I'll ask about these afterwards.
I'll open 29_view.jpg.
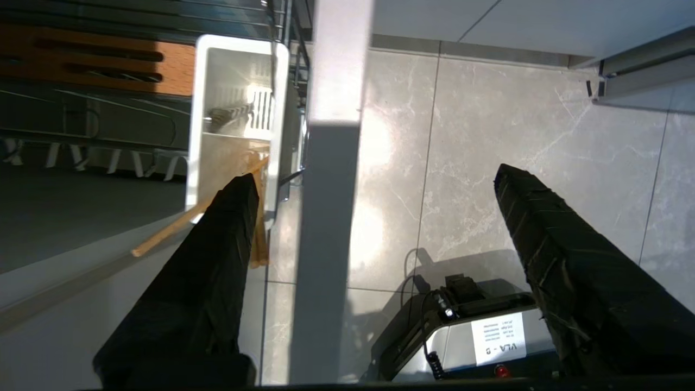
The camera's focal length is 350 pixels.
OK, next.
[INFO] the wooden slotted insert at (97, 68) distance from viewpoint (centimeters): 31.6
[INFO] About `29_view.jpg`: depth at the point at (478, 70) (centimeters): 83.4
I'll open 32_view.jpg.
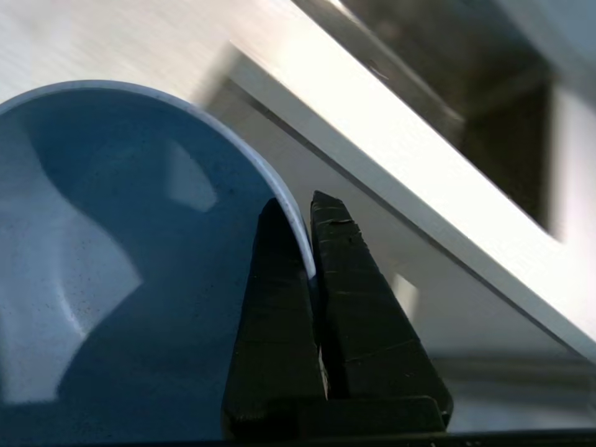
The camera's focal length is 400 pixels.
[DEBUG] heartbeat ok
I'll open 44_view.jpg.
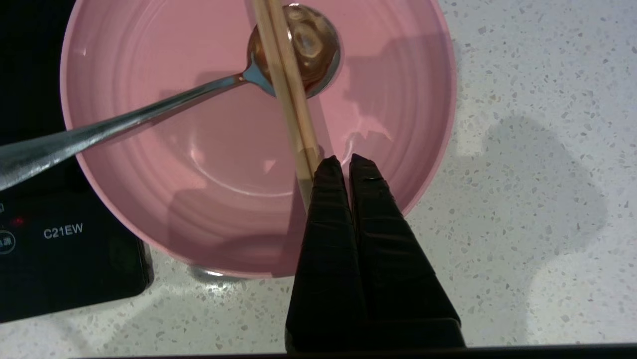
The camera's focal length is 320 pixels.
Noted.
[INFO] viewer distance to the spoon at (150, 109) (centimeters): 17.3
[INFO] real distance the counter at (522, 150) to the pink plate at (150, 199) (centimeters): 22.1
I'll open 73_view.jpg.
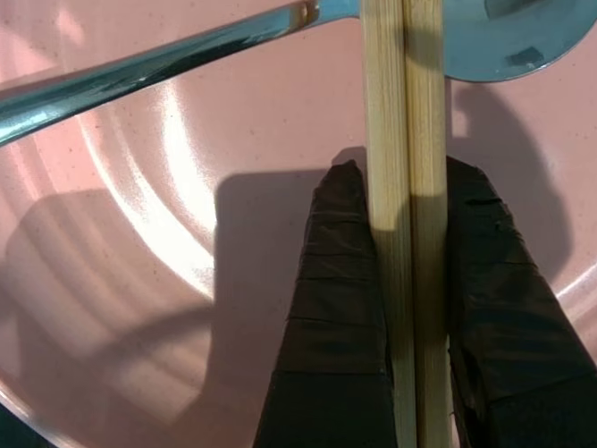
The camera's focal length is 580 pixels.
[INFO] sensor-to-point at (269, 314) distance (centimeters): 13.5
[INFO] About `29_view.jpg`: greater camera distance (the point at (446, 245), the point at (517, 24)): point at (446, 245)
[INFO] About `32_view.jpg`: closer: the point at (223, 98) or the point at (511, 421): point at (223, 98)
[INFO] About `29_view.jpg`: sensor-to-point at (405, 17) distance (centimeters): 63.2
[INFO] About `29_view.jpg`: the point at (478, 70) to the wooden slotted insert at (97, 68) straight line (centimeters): 77.2
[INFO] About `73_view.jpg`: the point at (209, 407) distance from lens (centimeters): 13.1
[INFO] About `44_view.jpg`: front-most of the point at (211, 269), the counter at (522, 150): point at (211, 269)
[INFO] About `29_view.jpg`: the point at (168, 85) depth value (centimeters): 31.3
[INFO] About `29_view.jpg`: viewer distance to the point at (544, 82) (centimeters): 84.3
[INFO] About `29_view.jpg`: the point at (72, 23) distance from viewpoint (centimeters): 32.0
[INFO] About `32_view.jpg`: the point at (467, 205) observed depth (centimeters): 52.8
